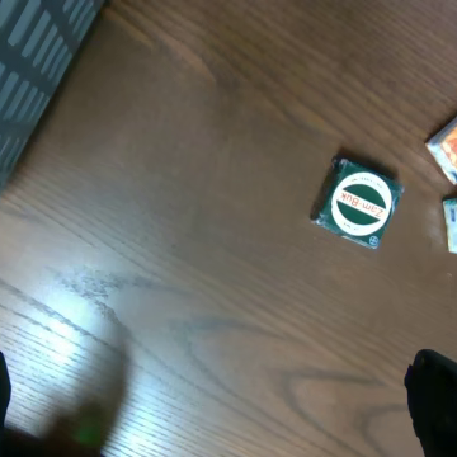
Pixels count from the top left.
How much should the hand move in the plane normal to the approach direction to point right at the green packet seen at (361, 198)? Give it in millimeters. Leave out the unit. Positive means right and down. (+137, +63)
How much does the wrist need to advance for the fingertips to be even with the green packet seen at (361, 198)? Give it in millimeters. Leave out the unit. 267
